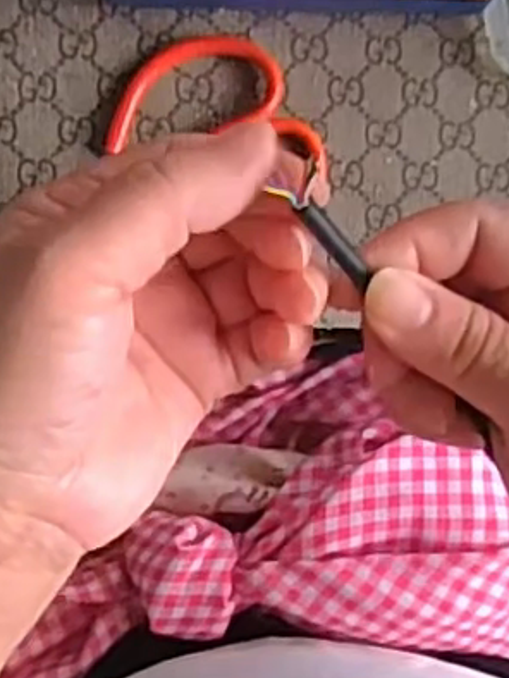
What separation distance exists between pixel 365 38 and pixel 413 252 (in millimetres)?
155

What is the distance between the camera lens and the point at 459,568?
13.90 inches

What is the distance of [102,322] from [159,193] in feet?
0.09

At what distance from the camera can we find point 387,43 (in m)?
0.37

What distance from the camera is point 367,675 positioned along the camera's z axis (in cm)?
34.2

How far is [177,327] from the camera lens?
0.25 m

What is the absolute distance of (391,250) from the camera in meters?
0.24

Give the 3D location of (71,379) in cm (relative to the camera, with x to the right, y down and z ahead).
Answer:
(-3.7, 0.8, 20.3)

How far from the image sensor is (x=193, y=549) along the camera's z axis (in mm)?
357

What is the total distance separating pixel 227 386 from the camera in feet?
0.85

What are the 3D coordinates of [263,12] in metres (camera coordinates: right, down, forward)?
(0.004, -0.119, 0.364)

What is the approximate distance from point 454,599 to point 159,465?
0.532 feet

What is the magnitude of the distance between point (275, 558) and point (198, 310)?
0.449ft

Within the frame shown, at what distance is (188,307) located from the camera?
0.25 metres

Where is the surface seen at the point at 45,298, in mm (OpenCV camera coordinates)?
(-40, -8, 197)

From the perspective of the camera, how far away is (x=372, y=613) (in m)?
0.35
